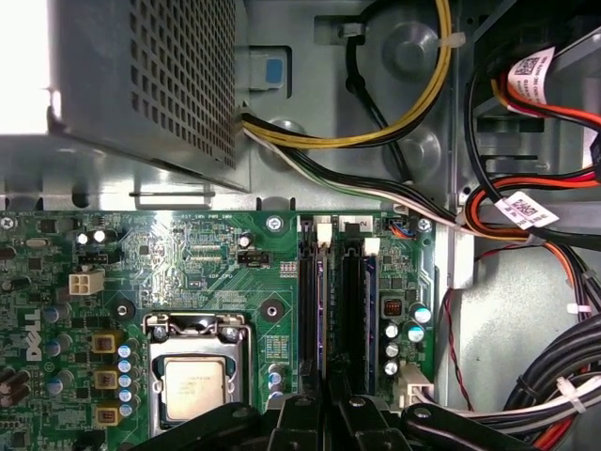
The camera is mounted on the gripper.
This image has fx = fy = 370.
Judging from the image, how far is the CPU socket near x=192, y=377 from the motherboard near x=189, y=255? 6.0 cm
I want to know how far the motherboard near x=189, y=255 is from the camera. 18.4 cm
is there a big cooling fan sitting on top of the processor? No, the processor is uncovered.
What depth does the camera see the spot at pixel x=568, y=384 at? 13.1 cm
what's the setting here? It's the inside of an open metal desktop computer case.
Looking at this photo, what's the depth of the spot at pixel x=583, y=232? 10.9 cm
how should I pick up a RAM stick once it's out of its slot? By the edges, without touching the gold contacts.
